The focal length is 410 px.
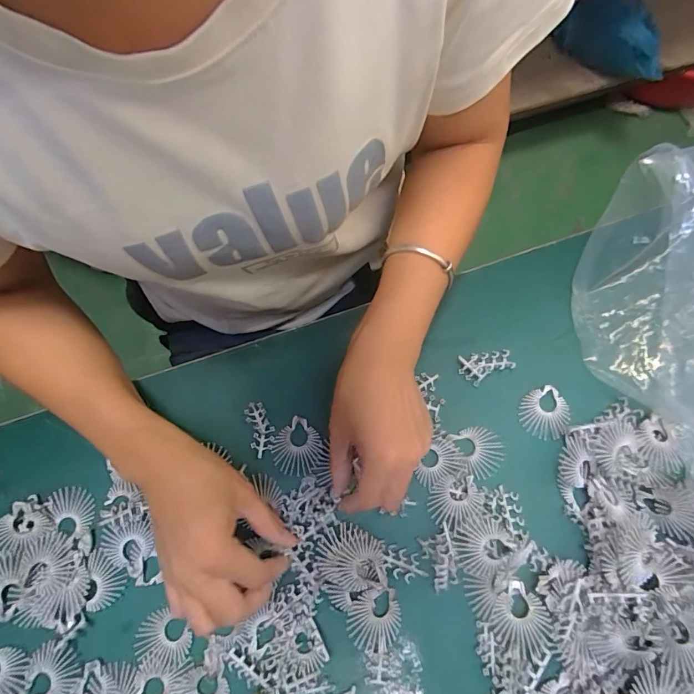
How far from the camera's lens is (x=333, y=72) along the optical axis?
0.625 ft

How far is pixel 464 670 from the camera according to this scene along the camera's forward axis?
0.302m

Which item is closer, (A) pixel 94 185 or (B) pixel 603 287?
(A) pixel 94 185

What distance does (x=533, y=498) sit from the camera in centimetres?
32.6

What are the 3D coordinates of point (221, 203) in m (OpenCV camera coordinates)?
(-0.067, -0.076, 0.220)

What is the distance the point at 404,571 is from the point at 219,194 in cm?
28.9

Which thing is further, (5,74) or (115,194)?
(115,194)

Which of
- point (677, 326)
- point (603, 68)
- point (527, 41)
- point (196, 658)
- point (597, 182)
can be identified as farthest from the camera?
point (597, 182)

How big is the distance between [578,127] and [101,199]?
4.995 feet

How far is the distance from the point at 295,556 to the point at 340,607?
5.0 cm

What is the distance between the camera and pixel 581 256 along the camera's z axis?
353 millimetres

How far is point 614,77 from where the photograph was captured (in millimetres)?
1000

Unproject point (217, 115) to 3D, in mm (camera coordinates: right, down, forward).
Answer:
(-60, -108, 192)

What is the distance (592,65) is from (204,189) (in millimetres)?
1218

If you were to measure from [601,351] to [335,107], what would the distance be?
299 mm

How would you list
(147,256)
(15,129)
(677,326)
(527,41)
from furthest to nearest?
1. (677,326)
2. (527,41)
3. (147,256)
4. (15,129)

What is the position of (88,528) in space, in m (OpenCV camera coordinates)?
(-0.201, 0.141, 0.323)

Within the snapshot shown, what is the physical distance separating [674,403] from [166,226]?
0.404 m

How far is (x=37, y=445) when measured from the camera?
342 millimetres

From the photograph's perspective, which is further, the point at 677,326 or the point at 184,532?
the point at 677,326

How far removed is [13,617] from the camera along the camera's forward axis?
1.007 feet

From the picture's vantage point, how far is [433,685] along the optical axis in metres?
0.299

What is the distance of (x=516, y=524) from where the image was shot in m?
0.320
